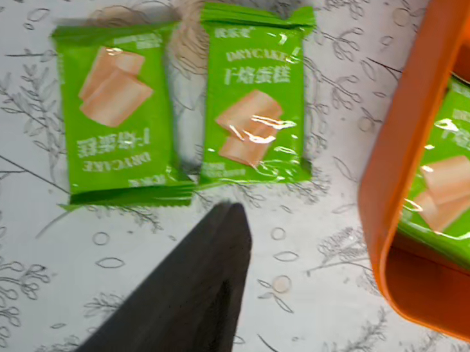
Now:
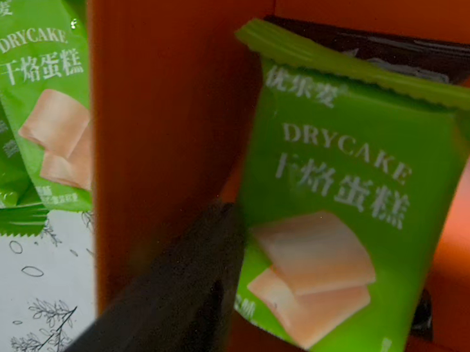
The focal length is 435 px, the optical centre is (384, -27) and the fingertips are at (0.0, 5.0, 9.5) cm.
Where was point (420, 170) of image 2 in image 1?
out of view
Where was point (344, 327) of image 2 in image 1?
[458, 219]
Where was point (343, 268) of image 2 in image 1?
[464, 185]
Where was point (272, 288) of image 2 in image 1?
[424, 201]
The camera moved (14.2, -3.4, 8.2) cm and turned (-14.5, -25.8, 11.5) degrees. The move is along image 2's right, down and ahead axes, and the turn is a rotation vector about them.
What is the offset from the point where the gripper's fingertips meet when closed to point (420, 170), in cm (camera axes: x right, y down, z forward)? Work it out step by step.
Match in image 1: out of view, so can't triangulate
Estimated depth ≈ 8.3 cm
Right of the camera ≈ 0.7 cm
Down from the camera ≈ 3.5 cm
From the fingertips = (right, down, depth) - fingertips = (0.7, 3.5, 8.3) - (0.0, 5.0, 9.5) = (0.7, -1.5, -1.2) cm
Between the fingers? no
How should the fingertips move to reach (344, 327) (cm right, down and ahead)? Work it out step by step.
Match in image 1: (458, 219)
Lens distortion: small
With the camera's turn undone = (458, 219) rotated by (14.5, 25.8, -11.5) degrees = (717, 83)
Parallax in x = 717 - 344 = 373 px
Pixels from centre = 717 - 384 = 333 px
Depth = (focal length × move right - pixels from centre × move ahead) / parallax = (435 × 14.2 - 333 × 8.2) / 373 = (6177 - 2730.6) / 373 = 3446.4 / 373 = 9.2 cm
Right of the camera ≈ -0.9 cm
Down from the camera ≈ 7.1 cm
From the fingertips = (right, down, depth) - fingertips = (-0.9, 7.1, 9.2) - (0.0, 5.0, 9.5) = (-0.9, 2.1, -0.3) cm
Between the fingers? maybe
